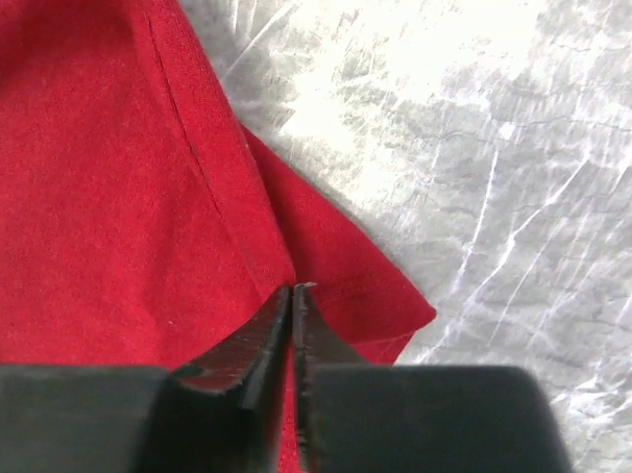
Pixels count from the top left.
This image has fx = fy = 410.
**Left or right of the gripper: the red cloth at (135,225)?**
Left

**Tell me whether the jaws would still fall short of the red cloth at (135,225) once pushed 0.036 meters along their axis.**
No

